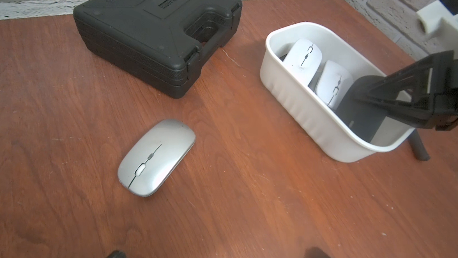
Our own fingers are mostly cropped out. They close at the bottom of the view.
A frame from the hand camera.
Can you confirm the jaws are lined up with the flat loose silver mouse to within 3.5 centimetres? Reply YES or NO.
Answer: NO.
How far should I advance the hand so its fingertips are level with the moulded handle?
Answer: About 30.3 centimetres.
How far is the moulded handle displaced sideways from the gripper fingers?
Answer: Left 0.5 centimetres.
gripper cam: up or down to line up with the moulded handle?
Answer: Up.
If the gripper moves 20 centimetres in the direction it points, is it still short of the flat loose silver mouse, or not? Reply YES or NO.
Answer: NO.
